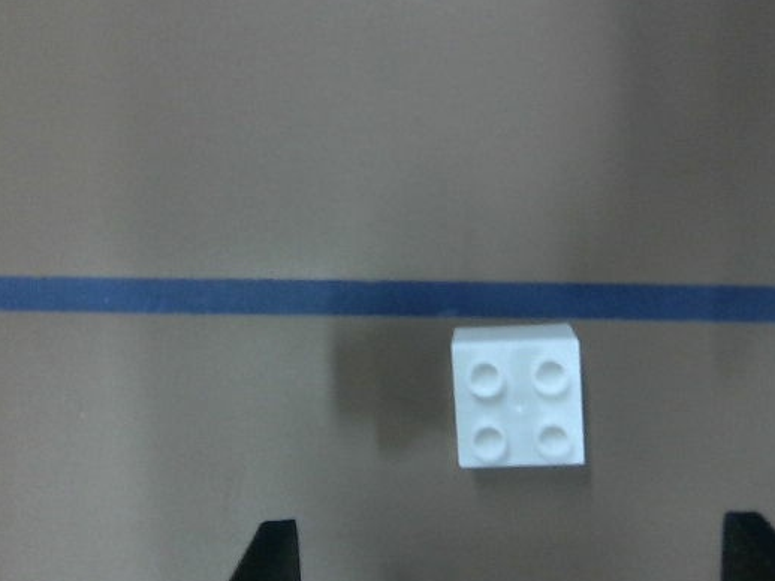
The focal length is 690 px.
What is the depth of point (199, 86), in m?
0.20
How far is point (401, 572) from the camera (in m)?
0.21
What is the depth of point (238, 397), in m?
0.20
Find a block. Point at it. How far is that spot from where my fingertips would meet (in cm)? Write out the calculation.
Where the fingertips would meet: pixel (505, 531), depth ~ 16.0 cm
Block: pixel (518, 417), depth ~ 17.8 cm
Ahead = object depth - fingertip depth = 17.8 - 16.0 = 1.8 cm
Right of the fingertips ~ 0.5 cm
Down from the fingertips ~ -2.3 cm
Total distance = sqrt(ahead**2 + right**2 + down**2) = sqrt(1.8**2 + 0.5**2 + (-2.3)**2) = 3.0 cm
